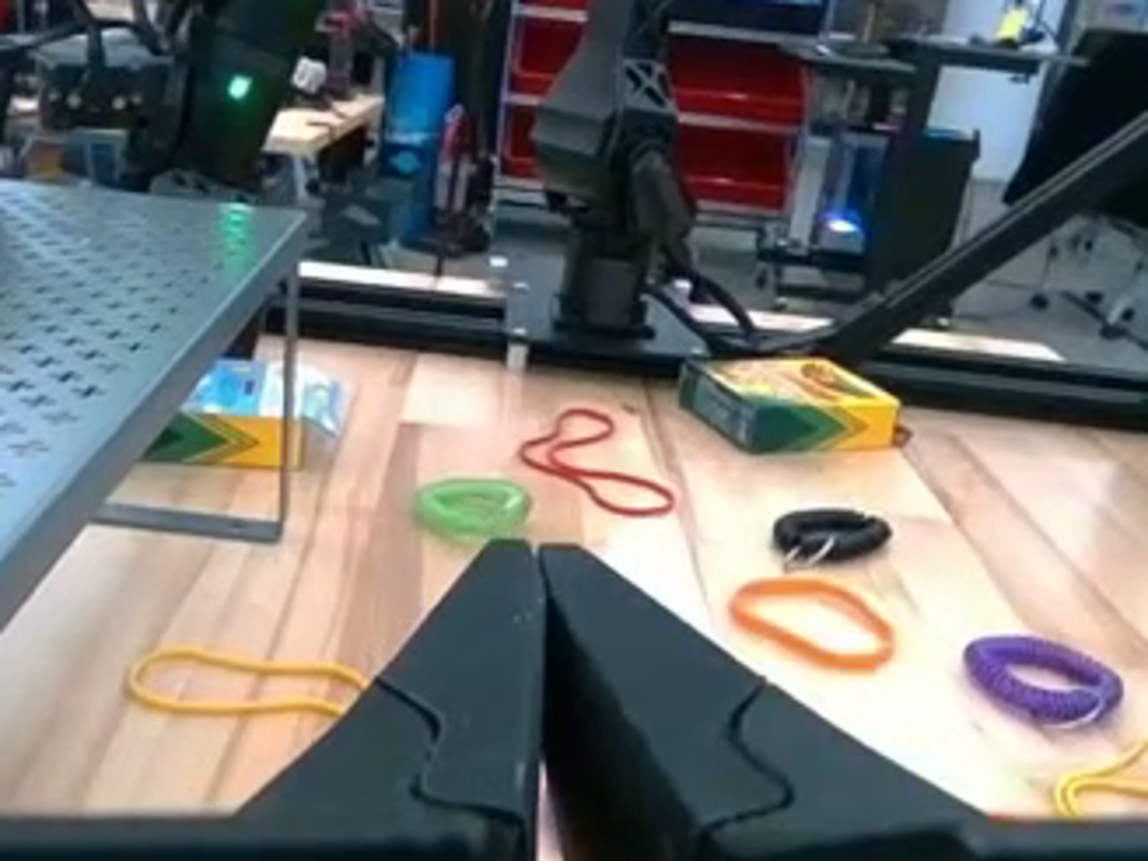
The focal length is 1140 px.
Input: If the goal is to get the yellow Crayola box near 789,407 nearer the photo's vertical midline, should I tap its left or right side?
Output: Right.
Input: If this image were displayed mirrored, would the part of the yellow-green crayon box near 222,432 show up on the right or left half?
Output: Right.
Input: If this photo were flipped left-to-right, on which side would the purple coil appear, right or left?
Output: Left.
